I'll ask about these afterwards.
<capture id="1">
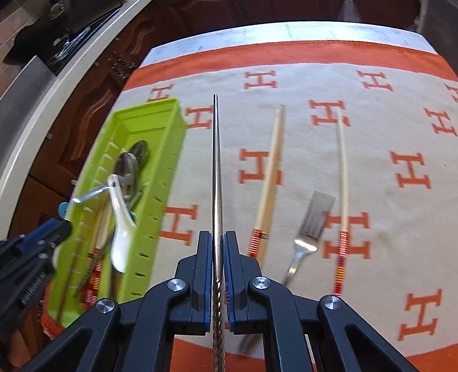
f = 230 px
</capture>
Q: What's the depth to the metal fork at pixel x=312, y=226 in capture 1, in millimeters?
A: roughly 204 millimetres
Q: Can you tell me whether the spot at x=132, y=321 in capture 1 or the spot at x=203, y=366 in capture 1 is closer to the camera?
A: the spot at x=132, y=321 in capture 1
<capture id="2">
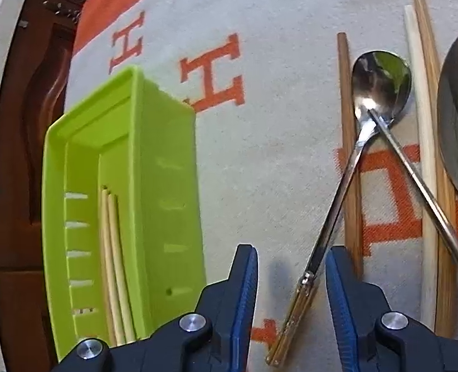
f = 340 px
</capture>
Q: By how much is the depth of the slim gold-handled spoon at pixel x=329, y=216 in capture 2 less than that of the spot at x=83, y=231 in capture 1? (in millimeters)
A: 116 millimetres
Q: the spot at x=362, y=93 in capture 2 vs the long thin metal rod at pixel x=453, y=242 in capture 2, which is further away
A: the spot at x=362, y=93 in capture 2
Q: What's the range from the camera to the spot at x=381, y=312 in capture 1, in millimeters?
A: roughly 148 millimetres
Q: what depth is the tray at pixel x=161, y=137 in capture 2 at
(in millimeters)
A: roughly 166 millimetres
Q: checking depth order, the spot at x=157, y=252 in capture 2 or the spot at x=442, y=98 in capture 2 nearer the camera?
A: the spot at x=442, y=98 in capture 2
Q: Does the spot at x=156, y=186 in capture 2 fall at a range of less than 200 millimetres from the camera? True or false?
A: true
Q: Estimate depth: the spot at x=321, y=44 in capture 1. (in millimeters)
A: roughly 323 millimetres
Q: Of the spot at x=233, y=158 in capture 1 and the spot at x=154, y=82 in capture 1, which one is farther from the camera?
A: the spot at x=154, y=82 in capture 1
